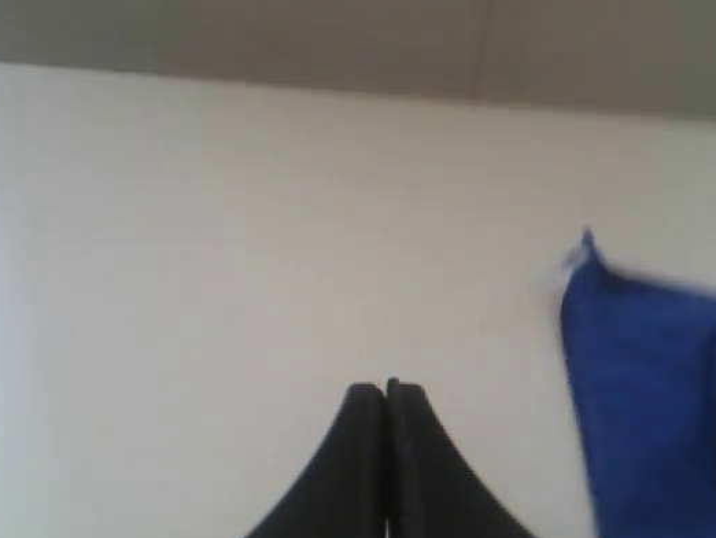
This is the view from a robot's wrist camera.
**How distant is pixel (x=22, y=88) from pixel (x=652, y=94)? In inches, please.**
26 in

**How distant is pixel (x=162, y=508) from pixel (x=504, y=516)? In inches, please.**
10 in

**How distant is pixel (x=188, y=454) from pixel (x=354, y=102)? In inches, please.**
21 in

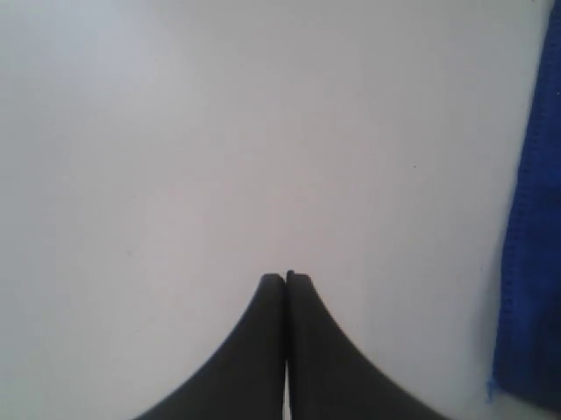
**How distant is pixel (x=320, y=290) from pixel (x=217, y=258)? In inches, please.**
2 in

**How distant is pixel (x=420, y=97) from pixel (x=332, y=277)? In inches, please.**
5 in

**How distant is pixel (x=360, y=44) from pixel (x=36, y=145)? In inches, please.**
8 in

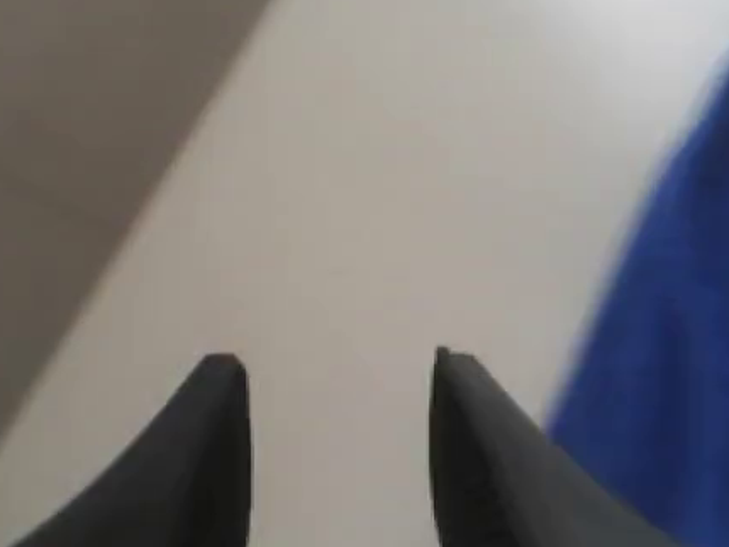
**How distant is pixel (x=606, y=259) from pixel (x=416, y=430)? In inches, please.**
4 in

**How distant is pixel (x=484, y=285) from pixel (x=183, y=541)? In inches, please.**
11 in

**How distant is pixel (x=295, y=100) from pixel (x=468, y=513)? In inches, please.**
17 in

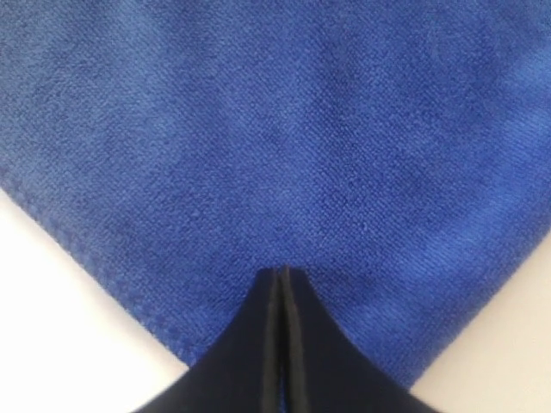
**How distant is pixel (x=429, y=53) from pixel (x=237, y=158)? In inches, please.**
3 in

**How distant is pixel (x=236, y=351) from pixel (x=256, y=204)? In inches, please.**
2 in

